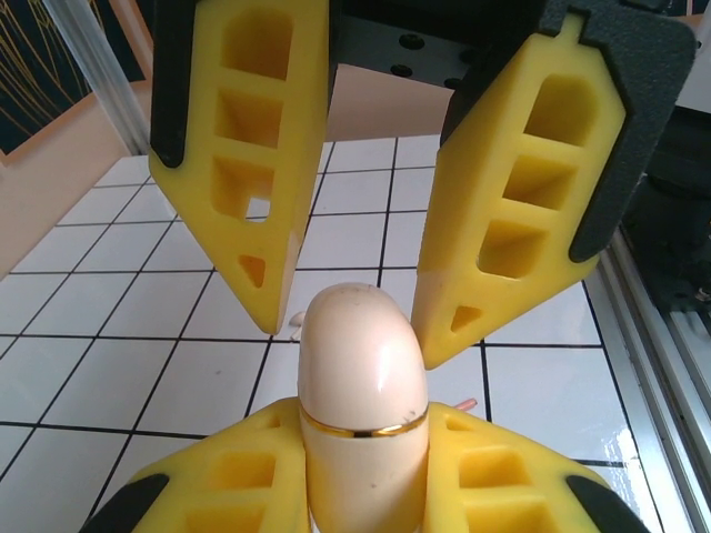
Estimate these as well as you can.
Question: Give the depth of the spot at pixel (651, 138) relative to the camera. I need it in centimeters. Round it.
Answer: approximately 7cm

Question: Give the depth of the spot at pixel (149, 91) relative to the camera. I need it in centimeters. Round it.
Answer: approximately 76cm

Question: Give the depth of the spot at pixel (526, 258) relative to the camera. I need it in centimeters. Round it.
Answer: approximately 8cm

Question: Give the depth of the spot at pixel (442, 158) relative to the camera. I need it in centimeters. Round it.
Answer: approximately 11cm

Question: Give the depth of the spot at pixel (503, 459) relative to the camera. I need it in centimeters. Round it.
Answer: approximately 7cm

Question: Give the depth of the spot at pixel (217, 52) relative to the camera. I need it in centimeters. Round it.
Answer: approximately 7cm

